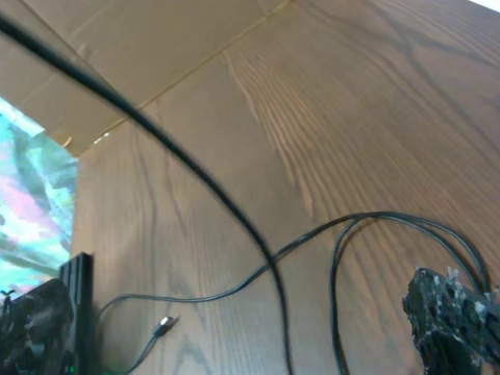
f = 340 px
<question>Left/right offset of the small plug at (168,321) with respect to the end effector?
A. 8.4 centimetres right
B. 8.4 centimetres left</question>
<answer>B</answer>
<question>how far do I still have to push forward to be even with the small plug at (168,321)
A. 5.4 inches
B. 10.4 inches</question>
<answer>B</answer>
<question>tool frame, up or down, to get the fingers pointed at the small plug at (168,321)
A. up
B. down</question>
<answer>B</answer>
